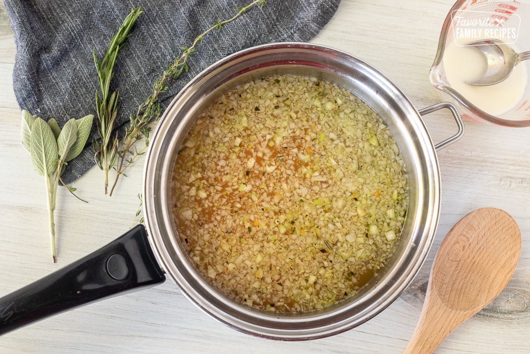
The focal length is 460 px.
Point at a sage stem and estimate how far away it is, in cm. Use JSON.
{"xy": [51, 214], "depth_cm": 34.3}
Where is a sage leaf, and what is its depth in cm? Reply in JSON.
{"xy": [43, 148], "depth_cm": 33.0}
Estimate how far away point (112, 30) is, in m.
0.353
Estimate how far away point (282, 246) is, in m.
0.334
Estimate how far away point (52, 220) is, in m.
0.345
